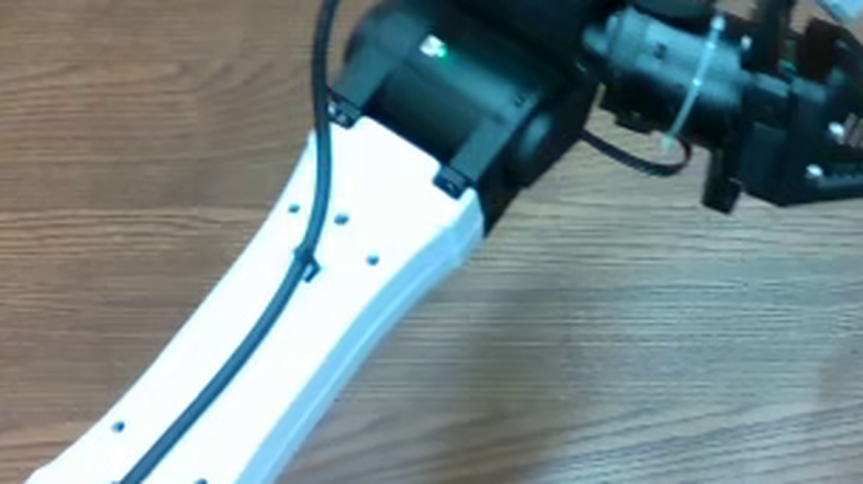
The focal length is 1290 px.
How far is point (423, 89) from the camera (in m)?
0.46
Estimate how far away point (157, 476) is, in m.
0.41
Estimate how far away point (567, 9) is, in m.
0.49
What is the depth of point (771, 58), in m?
0.50
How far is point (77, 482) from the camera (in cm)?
41.4
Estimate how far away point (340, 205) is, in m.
0.45
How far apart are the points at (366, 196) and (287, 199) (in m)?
0.03
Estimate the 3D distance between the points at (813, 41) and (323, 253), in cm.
21.6
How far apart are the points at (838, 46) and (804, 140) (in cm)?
4.1
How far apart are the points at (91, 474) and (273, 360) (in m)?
0.07
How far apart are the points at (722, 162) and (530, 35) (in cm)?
9.0
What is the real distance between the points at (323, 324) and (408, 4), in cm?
12.5
